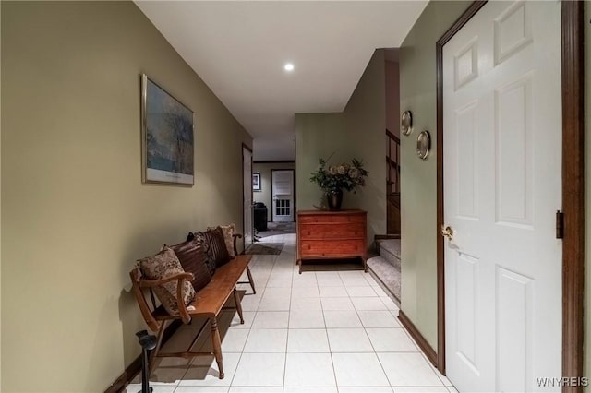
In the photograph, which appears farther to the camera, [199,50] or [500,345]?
[199,50]

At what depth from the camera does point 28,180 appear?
1.06m

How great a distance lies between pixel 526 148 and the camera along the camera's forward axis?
1.03 m

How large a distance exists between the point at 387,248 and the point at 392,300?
3.66 feet

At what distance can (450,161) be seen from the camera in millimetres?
1555

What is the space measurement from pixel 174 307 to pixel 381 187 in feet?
12.4

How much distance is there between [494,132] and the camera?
121cm

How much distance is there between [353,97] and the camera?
185 inches

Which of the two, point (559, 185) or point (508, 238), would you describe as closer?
point (559, 185)

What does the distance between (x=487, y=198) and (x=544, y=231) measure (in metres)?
0.32

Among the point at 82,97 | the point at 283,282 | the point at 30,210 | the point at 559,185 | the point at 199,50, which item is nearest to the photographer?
the point at 559,185

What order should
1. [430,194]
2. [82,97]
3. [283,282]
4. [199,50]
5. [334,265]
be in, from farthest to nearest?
1. [334,265]
2. [283,282]
3. [199,50]
4. [430,194]
5. [82,97]

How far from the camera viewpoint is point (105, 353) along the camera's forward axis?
58.1 inches

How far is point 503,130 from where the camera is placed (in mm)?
1153

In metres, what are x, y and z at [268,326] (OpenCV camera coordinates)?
(-0.25, 1.17, 2.33)

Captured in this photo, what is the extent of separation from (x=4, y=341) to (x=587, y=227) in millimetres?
2072

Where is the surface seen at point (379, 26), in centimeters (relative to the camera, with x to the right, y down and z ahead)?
(67, -136, 206)

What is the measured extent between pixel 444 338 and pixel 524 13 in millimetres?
1739

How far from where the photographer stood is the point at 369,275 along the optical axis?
3.71 metres

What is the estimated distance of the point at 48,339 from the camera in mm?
1129

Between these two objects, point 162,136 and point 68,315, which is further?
point 162,136

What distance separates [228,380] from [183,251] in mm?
921

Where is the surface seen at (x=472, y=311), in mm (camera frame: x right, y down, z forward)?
(946, 615, 1384)
